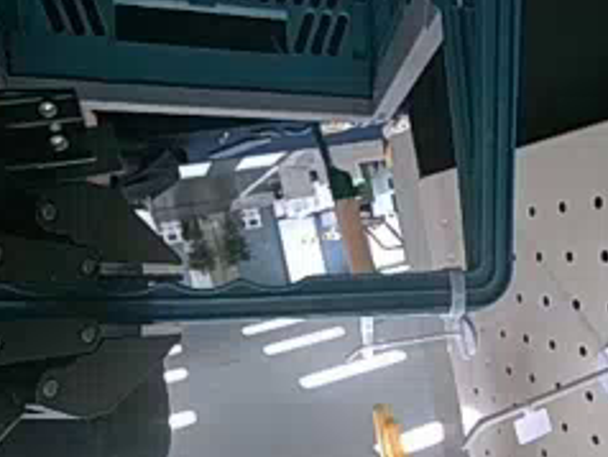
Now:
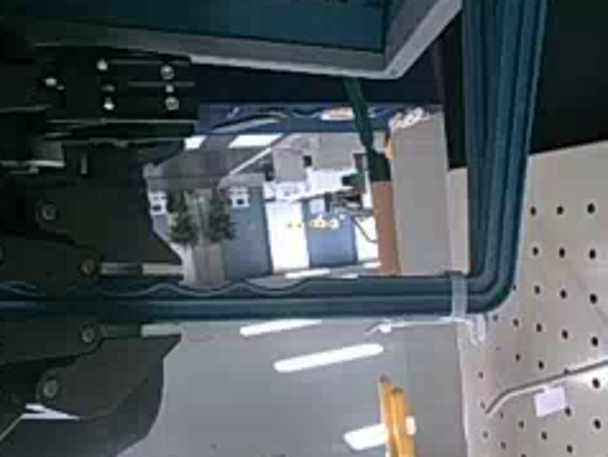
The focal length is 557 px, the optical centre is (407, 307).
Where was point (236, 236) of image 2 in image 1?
[252, 256]
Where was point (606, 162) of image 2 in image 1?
[572, 155]
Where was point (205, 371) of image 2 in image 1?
[230, 394]
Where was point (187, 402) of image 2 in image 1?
[215, 426]
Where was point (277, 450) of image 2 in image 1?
out of view
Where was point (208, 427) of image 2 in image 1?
[238, 450]
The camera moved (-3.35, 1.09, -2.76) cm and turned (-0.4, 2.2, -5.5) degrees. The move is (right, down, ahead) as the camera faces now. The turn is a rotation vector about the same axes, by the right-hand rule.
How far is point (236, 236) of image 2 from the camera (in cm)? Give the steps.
In image 1: (252, 256)
Lens distortion: small
With the camera's turn undone = (252, 256) rotated by (0.4, -2.2, 5.5) degrees = (234, 236)
Shift in x = 234 - 236 = -2 px, too small to triangulate
Estimated depth ≈ 486.5 cm
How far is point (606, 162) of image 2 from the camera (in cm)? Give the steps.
In image 1: (572, 155)
Lens distortion: small
With the camera's turn undone = (572, 155) rotated by (0.4, -2.2, 5.5) degrees = (563, 168)
Shift in x = 563 - 606 = -43 px
Pixels from centre = 563 - 407 = 156 px
Depth = (focal length * move right - pixels from centre * move ahead) / shift = (557 * (-3.35) - 156 * (-2.76)) / (-43) = (-1865.95 - (-430.56)) / (-43) = -1435.39 / (-43) = 33.4 cm
